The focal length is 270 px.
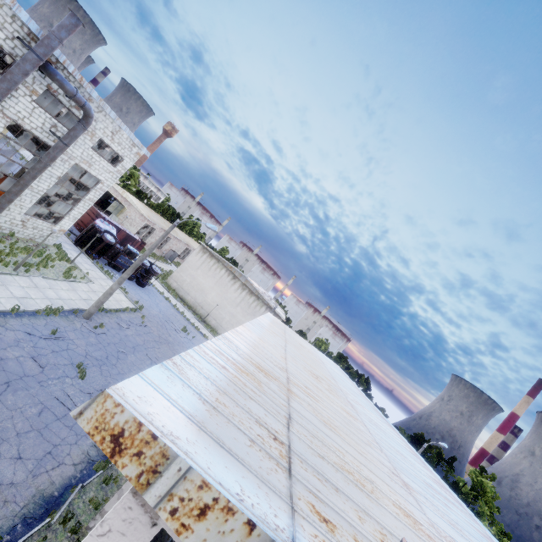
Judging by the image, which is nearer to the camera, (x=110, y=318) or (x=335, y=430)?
(x=335, y=430)

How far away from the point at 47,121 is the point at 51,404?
1588 cm

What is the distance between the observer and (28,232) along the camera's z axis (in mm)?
20344

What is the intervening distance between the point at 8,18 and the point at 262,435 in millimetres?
19916

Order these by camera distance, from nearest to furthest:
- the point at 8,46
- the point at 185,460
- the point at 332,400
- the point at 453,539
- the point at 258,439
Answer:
1. the point at 185,460
2. the point at 258,439
3. the point at 453,539
4. the point at 332,400
5. the point at 8,46

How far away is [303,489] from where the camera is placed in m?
2.44

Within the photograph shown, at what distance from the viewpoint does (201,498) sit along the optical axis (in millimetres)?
1750

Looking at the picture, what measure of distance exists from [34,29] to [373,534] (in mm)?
21239

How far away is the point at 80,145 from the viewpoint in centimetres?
1873

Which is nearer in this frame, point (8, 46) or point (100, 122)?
point (8, 46)

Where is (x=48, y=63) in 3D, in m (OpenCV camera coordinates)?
(-11.67, -10.87, 14.23)

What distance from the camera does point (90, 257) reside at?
2653cm

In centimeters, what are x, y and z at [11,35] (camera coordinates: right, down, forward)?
(-1210, -1099, 1263)

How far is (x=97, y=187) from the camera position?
2233 centimetres

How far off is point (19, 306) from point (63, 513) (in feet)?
32.6

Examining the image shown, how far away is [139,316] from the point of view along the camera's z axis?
951 inches

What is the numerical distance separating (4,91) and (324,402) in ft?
63.0

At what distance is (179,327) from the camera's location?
98.1 ft

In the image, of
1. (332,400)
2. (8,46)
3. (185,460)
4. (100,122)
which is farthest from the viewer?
(100,122)

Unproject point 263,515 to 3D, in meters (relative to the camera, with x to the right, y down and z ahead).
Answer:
(-0.05, 1.65, 1.83)

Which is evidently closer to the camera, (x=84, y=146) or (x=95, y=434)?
(x=95, y=434)

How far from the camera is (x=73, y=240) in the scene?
27281mm

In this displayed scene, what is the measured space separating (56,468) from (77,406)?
2891 mm
